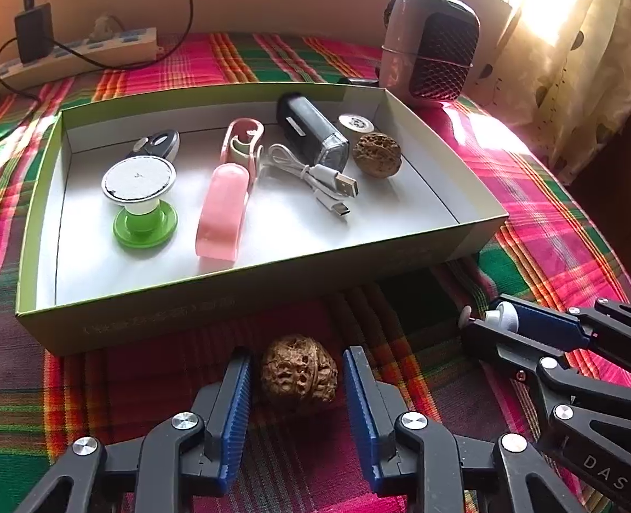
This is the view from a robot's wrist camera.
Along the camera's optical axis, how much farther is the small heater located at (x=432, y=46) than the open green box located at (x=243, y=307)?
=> about 13.7 cm
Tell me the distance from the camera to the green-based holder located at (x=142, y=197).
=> about 12.3 cm
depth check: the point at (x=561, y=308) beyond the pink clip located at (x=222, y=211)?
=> yep
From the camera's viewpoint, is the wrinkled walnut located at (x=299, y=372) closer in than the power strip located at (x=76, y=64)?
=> yep
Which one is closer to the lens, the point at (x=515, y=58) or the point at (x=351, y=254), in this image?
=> the point at (x=351, y=254)
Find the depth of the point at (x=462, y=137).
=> about 31.9 cm
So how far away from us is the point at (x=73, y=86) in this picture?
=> about 24.1 cm
